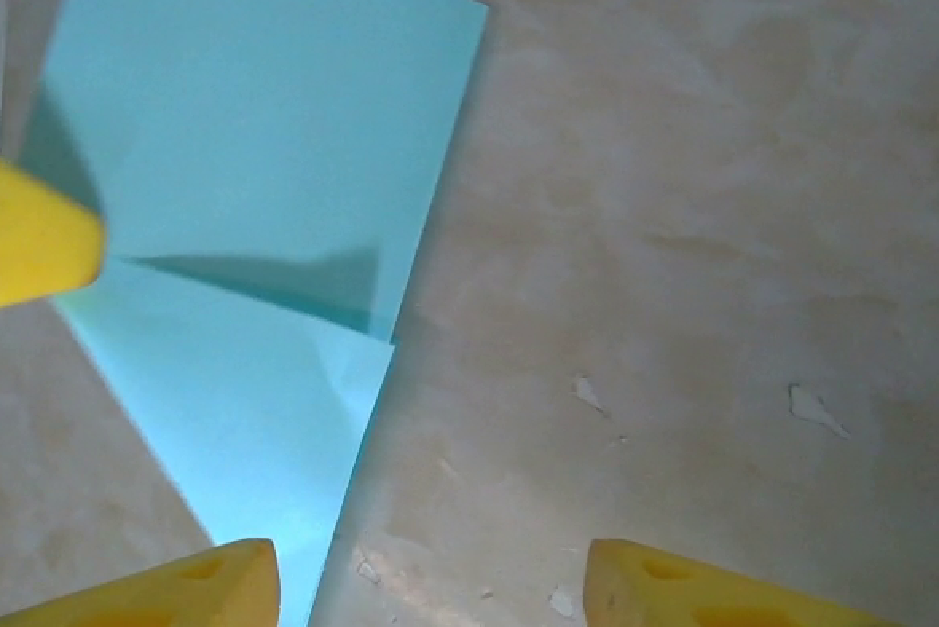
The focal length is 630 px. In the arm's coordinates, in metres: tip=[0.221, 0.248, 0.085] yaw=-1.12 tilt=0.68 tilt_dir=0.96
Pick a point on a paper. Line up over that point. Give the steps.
Paper: pixel (262, 184)
Where the gripper would land: (541, 501)
Error right in the image ≈ -0.066 m
Error up in the image ≈ 0.085 m
Image right, in the arm's axes = (cos(yaw), sin(yaw)) = (cos(-1.12), sin(-1.12)) = (0.436, -0.900)
Image up, in the arm's axes = (-sin(yaw), cos(yaw)) = (0.900, 0.436)
Move = error right * image right + error up * image up = -0.066 * (0.436, -0.900) + 0.085 * (0.900, 0.436) = (0.048, 0.096) m
New position = tip + move = (0.221, 0.248) + (0.048, 0.096) = (0.269, 0.344) m
Distance to move = sqrt(0.048^2 + 0.096^2) = 0.107 m
Lined up to begin with (within 0.02 m)? 0.107 >= 0.02, so no
